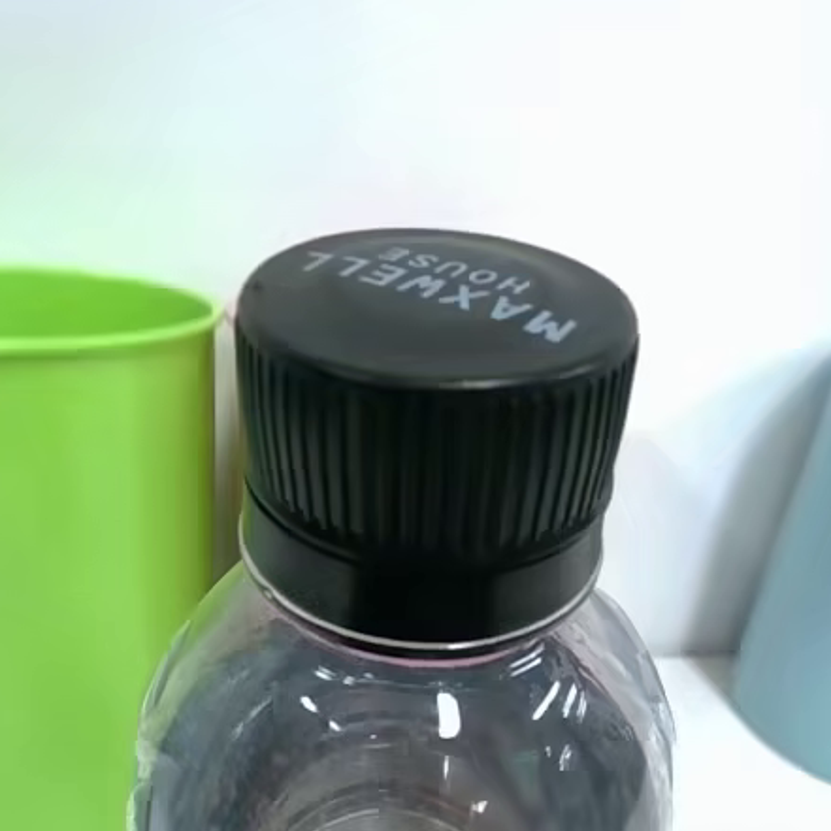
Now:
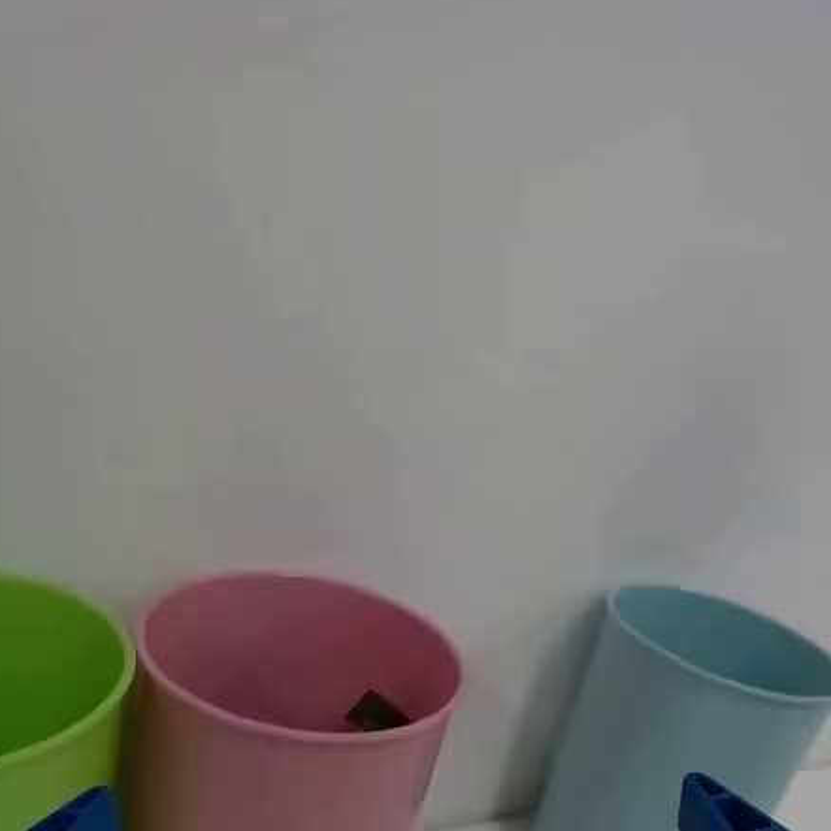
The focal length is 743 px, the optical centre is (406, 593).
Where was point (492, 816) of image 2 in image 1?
[684, 650]
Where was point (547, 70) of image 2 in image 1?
out of view
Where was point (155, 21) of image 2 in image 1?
out of view
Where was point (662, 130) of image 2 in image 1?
out of view
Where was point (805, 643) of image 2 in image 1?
out of view
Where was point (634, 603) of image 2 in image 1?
out of view
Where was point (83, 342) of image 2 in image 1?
out of view
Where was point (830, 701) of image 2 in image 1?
out of view
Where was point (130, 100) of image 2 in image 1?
out of view
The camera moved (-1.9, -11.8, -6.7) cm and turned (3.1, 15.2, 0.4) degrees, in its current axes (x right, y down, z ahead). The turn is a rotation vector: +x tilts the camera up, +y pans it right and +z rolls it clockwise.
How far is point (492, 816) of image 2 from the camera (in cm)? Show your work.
In image 1: (684, 650)
Lens distortion: small
Without the rotation = (684, 650) rotated by (-3.1, -15.2, -0.4) degrees = (476, 685)
Disparity in y = 685 - 816 = -131 px
Pixels from centre = 685 - 593 = 92 px
Depth = (focal length * move down - pixels from centre * move ahead) / disparity = (743 * (-11.8) - 92 * (-6.7)) / (-131) = (-8767.4 - (-616.4)) / (-131) = -8151 / (-131) = 62.2 cm
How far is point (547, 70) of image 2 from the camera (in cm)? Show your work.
In image 1: out of view, so can't triangulate
Estimated depth: about 37.3 cm
